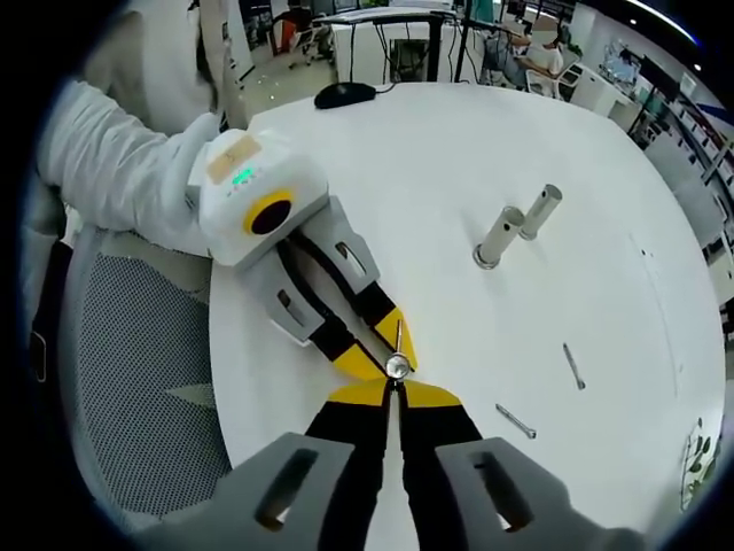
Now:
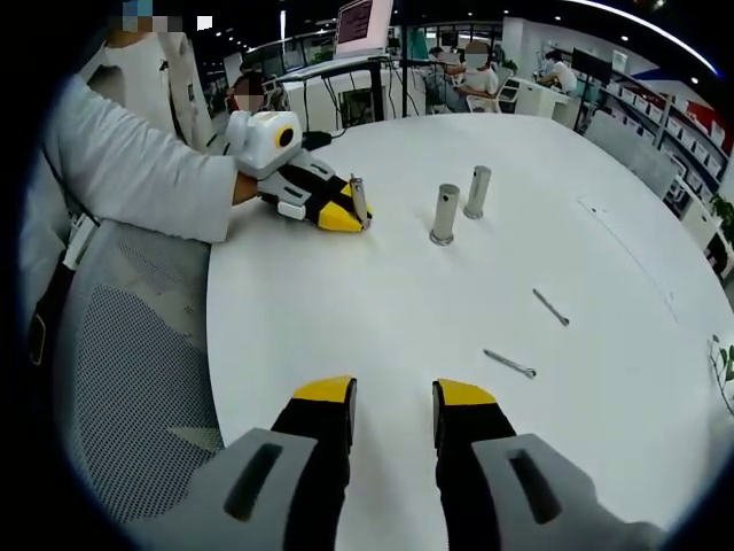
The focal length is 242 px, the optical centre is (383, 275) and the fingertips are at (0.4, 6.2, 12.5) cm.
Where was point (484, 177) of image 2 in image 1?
[553, 201]
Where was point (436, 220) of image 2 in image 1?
[486, 241]
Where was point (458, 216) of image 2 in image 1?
[512, 244]
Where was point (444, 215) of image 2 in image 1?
[498, 241]
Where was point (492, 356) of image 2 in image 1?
[502, 411]
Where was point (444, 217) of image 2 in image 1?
[497, 243]
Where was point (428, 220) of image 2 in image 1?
[476, 233]
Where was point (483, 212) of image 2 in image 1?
[537, 234]
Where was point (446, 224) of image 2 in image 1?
[497, 249]
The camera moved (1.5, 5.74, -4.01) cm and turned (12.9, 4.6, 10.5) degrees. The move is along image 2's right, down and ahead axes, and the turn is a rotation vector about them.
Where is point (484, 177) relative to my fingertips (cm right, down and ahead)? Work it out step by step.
In image 1: (553, 201)
Lens distortion: too large to triangulate
Depth by eye ≈ 23.3 cm
Right of the camera ≈ 11.0 cm
Down from the camera ≈ -10.8 cm
Offset = (right, down, depth) - fingertips = (11.0, -10.8, 23.3) - (0.4, 6.2, 12.5) = (10.6, -17.0, 10.8) cm
Between the fingers? no
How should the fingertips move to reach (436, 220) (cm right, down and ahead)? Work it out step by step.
In image 1: (486, 241)
Lens distortion: small
Corrected for the turn = (486, 241) rotated by (-12.9, -4.6, -10.5) degrees = (460, 280)
Disparity in y = 280 - 220 = 60 px
Pixels from centre = 280 - 275 = 5 px
Depth = (focal length · move down - pixels from centre · move ahead) / disparity = (242 · 5.74 - 5 · (-4.01)) / 60 = (1389.08 - (-20.05)) / 60 = 1409.13 / 60 = 23.5 cm
Right of the camera ≈ 5.3 cm
Down from the camera ≈ -5.5 cm
Offset = (right, down, depth) - fingertips = (5.3, -5.5, 23.5) - (0.4, 6.2, 12.5) = (4.9, -11.7, 11.0) cm
Between the fingers? no
